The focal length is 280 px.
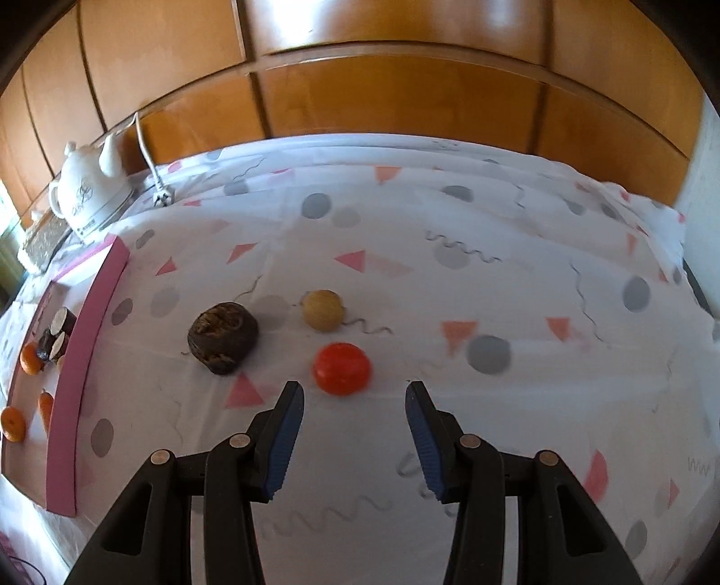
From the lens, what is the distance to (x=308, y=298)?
16.8 centimetres

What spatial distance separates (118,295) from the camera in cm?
20.7

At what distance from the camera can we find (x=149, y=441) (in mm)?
127

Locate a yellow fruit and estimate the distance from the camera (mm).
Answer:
(322, 310), 163 mm

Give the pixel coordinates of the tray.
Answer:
[85, 360]

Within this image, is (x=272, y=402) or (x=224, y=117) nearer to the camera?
(x=272, y=402)

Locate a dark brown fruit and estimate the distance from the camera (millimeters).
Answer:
(223,336), 149 millimeters

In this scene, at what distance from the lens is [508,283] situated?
18.9 cm

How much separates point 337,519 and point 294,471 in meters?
0.033

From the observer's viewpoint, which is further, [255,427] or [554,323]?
[554,323]

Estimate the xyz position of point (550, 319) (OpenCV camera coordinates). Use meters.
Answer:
(0.144, 0.004, 0.166)

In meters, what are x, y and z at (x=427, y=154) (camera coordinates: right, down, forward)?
(0.090, -0.195, 0.290)

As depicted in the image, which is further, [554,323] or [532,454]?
[554,323]

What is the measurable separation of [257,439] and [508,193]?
280mm

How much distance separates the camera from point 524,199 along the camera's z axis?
0.217 metres

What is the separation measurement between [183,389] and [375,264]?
0.164m

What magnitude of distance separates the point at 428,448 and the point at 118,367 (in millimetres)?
228

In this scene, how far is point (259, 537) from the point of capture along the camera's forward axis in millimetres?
99

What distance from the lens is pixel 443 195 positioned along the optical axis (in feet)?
0.769

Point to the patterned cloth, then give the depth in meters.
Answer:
[495, 293], 0.184 meters

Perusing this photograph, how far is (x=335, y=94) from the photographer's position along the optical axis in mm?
279

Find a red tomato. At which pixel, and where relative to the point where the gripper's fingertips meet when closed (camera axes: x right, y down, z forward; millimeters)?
(341, 368), offset (-7, -9, 9)
